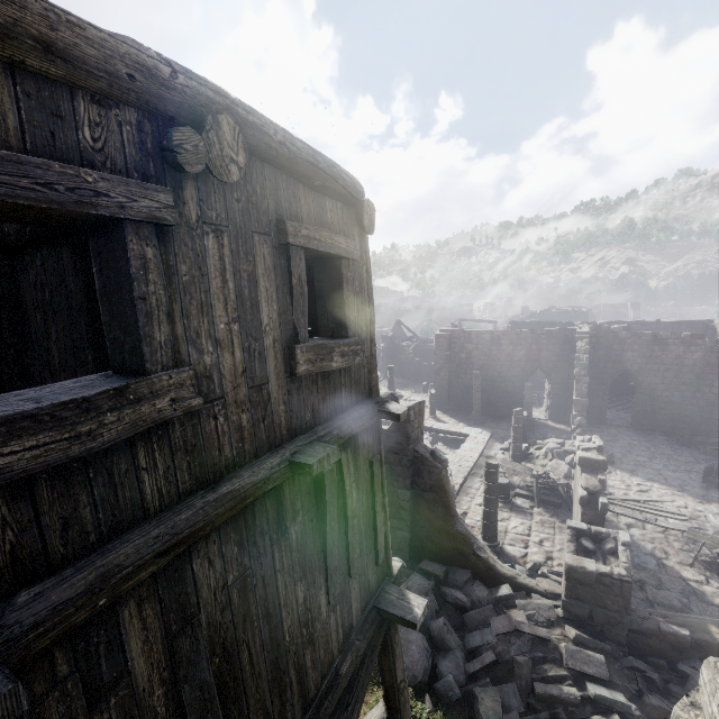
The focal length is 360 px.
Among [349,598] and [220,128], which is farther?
[349,598]

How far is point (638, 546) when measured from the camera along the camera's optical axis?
13070 mm

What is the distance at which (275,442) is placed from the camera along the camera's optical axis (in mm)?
3213

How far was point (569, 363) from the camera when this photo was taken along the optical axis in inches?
1020

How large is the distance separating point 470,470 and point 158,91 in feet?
64.2

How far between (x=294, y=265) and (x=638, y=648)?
12.1 m

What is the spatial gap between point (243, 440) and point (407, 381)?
38.6m

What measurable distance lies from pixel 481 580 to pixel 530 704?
3110mm

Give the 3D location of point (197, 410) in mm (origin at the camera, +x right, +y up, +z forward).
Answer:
(-1135, -357, 2514)

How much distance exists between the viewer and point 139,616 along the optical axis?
212 centimetres

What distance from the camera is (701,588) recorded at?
11.2 m

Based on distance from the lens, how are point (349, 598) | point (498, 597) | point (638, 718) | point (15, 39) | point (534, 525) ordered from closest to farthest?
point (15, 39), point (349, 598), point (638, 718), point (498, 597), point (534, 525)

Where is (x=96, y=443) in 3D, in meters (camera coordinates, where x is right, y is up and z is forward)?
(-1.39, -0.44, 1.90)

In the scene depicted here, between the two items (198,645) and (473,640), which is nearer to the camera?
(198,645)

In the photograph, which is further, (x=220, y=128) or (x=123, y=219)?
(x=220, y=128)

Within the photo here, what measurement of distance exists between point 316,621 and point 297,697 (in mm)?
611

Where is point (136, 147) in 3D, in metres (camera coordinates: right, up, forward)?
(-1.33, 1.26, 2.15)

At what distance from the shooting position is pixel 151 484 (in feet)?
7.32

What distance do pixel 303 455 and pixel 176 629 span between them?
1.44 m

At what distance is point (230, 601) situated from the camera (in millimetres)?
2727

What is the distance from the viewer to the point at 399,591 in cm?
519

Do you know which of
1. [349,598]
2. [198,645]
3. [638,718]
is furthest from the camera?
[638,718]

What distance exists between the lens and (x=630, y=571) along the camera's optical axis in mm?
8461
